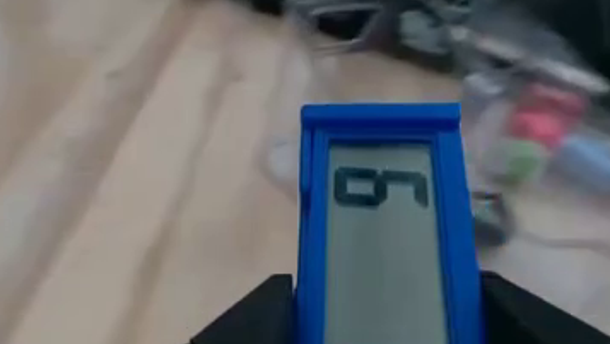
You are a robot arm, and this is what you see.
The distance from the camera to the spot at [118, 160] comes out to 33.0 centimetres.
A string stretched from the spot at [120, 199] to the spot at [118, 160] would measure 3.4 centimetres.
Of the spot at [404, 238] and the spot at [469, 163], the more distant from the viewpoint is the spot at [469, 163].
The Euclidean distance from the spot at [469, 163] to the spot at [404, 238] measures 38.8 centimetres.
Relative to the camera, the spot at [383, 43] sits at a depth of 59.1 centimetres.
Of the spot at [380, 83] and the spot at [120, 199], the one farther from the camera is the spot at [380, 83].
